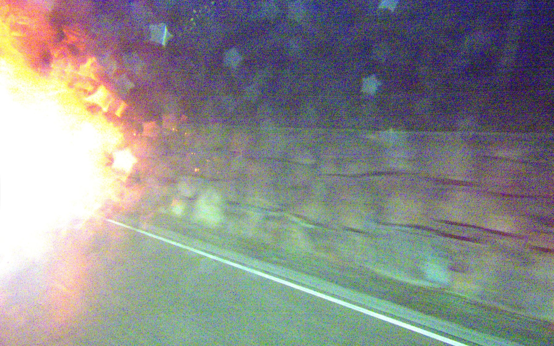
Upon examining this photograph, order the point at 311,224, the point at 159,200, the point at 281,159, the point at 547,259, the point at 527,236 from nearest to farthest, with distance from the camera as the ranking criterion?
the point at 547,259 → the point at 527,236 → the point at 311,224 → the point at 281,159 → the point at 159,200

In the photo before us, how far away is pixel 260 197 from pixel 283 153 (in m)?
1.06

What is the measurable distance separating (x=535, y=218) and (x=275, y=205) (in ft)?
14.1

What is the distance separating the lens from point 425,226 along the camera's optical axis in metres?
4.67

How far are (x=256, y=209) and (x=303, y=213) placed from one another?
3.94ft

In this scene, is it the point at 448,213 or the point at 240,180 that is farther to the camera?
the point at 240,180

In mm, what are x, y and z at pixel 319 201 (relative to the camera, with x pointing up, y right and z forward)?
(-399, 819, 5613)

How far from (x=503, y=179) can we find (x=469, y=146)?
2.19 feet

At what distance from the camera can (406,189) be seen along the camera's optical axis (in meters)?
4.91

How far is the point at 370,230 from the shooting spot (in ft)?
16.9

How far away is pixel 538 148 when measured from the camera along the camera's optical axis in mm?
4161

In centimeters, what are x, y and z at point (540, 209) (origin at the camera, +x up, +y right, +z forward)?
(-39, 368, 401)

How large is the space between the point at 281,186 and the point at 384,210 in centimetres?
218

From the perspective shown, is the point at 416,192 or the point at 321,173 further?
the point at 321,173

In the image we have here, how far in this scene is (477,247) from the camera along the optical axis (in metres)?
4.36

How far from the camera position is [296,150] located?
615 cm

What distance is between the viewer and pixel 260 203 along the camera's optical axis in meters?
6.29

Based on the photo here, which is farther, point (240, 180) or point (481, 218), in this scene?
point (240, 180)

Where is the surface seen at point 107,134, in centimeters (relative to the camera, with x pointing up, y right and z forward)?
(154, -595, 991)

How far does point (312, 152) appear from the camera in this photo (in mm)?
5969

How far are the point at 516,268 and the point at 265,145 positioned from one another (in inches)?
190

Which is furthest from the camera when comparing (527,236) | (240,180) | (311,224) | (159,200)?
(159,200)

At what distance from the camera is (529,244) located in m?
4.04
